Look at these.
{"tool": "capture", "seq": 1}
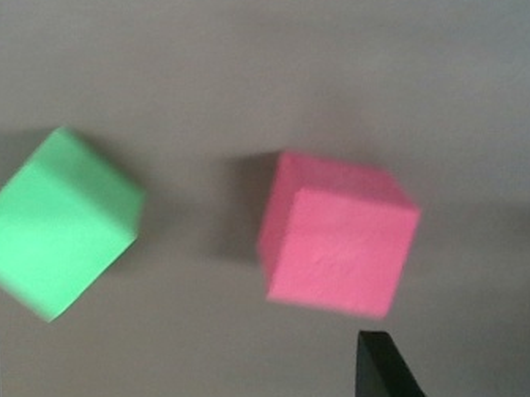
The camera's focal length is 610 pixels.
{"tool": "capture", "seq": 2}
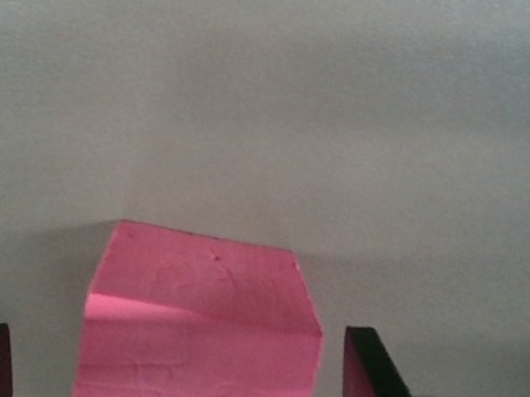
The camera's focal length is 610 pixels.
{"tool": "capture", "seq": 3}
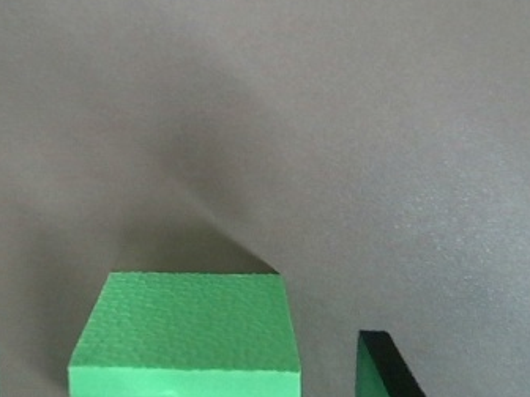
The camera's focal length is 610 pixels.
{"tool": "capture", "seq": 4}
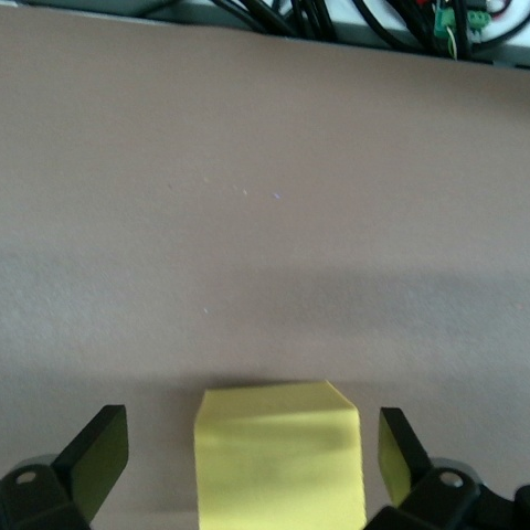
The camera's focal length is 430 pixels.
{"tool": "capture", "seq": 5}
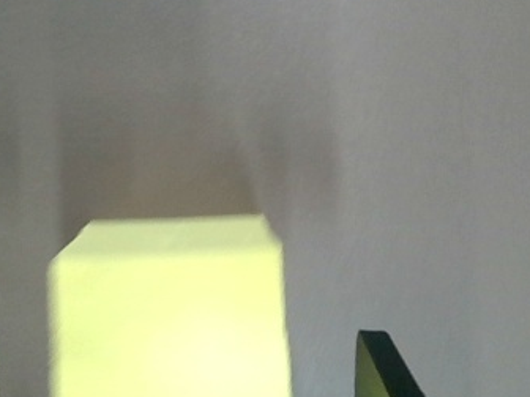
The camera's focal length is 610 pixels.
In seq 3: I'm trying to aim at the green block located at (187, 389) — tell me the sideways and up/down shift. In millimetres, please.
right: 3 mm / down: 3 mm
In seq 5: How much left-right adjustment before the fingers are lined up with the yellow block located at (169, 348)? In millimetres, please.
left: 1 mm
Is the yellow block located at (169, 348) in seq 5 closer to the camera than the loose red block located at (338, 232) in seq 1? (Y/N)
Y
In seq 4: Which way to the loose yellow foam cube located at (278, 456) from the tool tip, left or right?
right
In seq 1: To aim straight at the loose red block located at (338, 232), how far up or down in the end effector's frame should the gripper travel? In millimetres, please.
up: 3 mm
